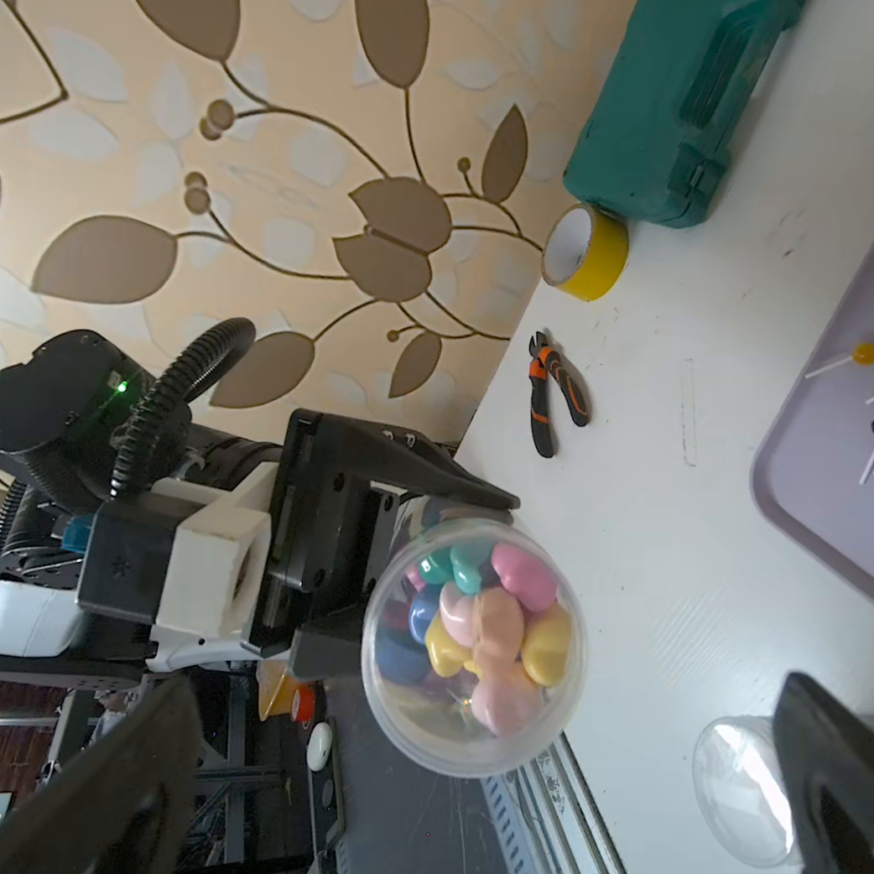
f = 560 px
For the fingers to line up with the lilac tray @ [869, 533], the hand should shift 235 millimeters right.
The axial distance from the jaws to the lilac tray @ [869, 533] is 205 millimeters.
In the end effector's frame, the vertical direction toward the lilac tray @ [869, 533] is down.
